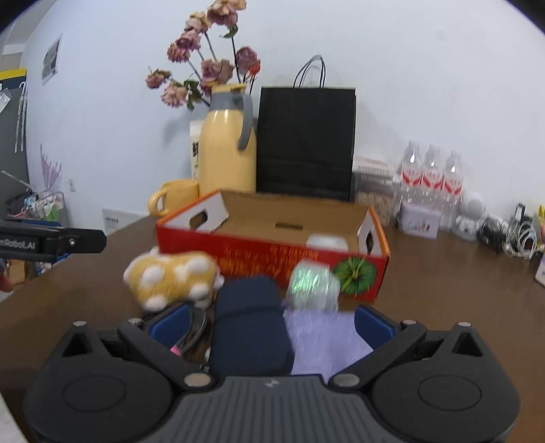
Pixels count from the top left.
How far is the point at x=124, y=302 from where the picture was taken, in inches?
11.5 in, roughly.
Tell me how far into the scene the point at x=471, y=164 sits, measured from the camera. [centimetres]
About 53.3 cm from the camera.
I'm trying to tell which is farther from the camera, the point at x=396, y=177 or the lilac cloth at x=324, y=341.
That would be the point at x=396, y=177.
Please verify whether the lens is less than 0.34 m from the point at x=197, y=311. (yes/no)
Yes.
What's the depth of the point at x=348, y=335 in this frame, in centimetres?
It's about 24.6 cm away.
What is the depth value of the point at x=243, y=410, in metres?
About 0.046 m from the camera.
